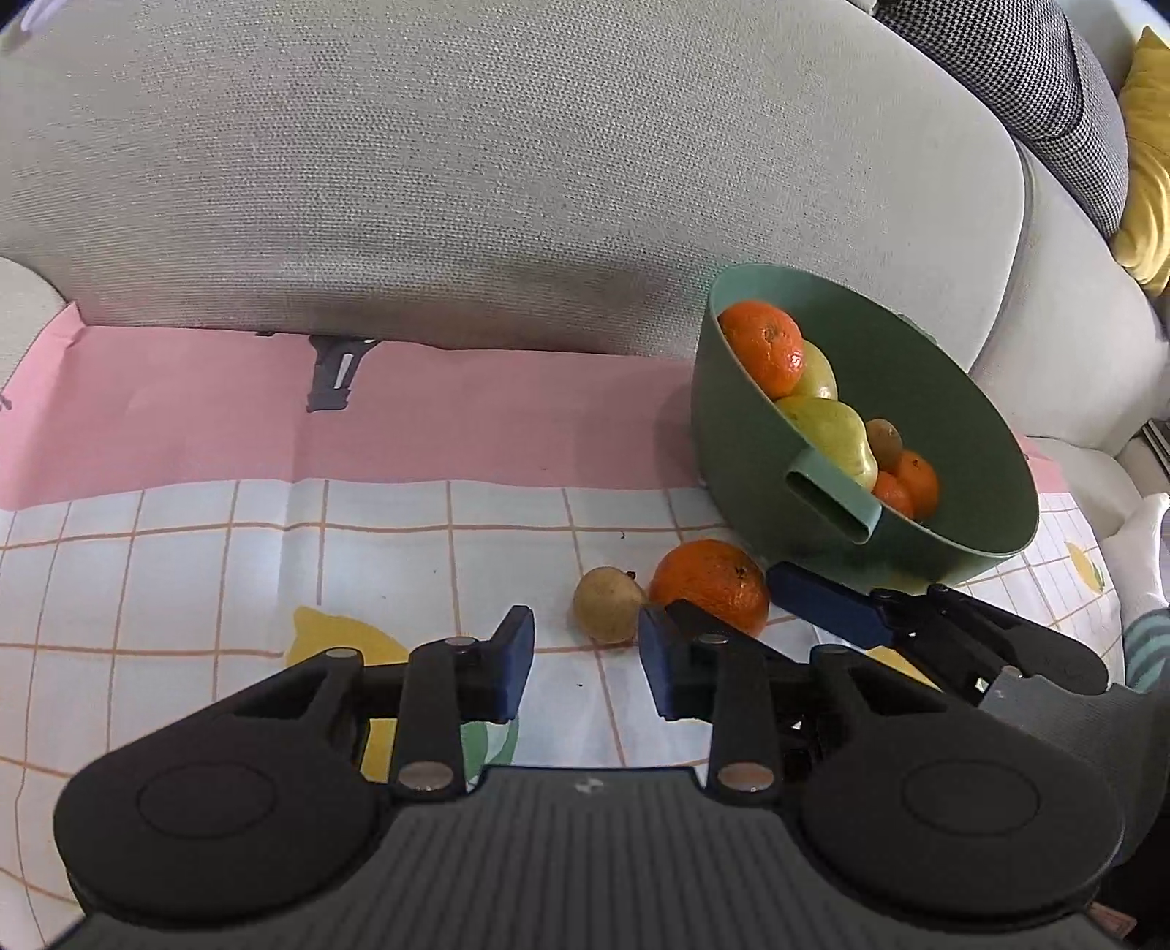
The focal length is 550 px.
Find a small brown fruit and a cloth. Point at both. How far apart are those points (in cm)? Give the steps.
Small brown fruit: pixel (609, 605), depth ≈ 17.7 cm
Cloth: pixel (220, 527), depth ≈ 16.9 cm
Gap across the image ≈ 14.6 cm
Depth gap = 17.7 - 16.9 = 0.8 cm
Distance = √(gap across the image² + depth gap²) = √(14.6² + 0.8²) = 14.6 cm
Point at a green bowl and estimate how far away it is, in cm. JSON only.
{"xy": [973, 439], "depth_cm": 25.6}
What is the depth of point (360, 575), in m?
0.18
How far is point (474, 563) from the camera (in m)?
0.19
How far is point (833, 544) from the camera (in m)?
0.18
